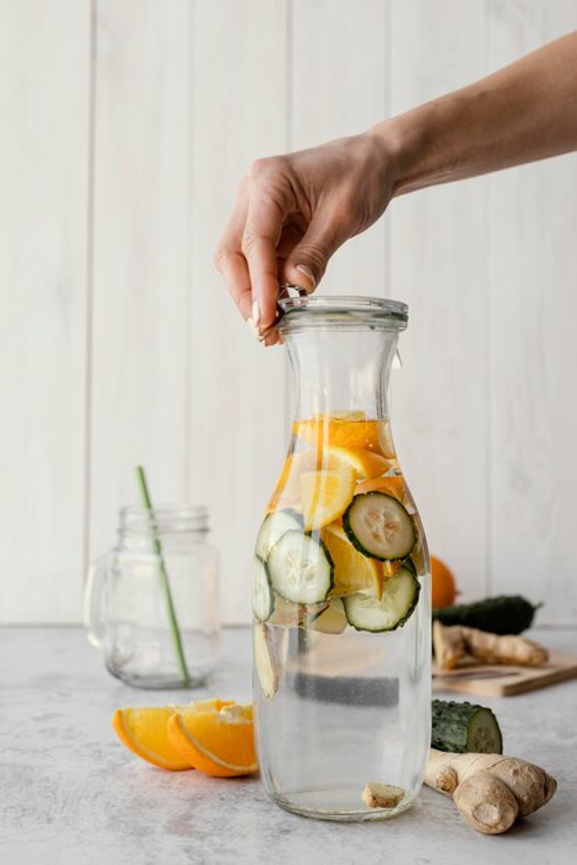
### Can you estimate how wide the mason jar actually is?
95 millimetres.

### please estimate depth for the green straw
1154 millimetres.

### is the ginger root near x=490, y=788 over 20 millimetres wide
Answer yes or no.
Yes.

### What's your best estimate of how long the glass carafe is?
258 millimetres.

